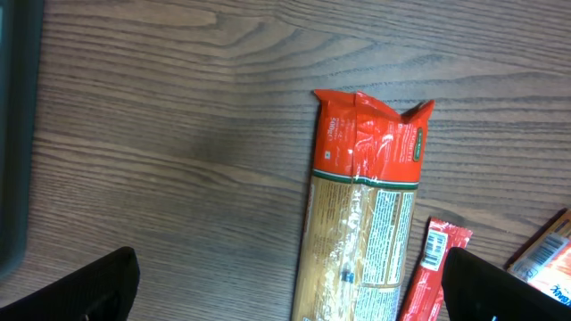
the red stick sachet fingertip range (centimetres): 20.4
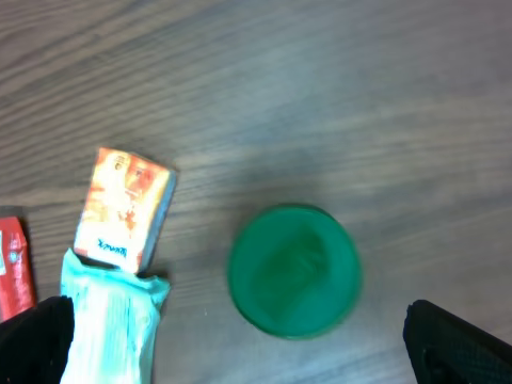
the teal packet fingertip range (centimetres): 16.7
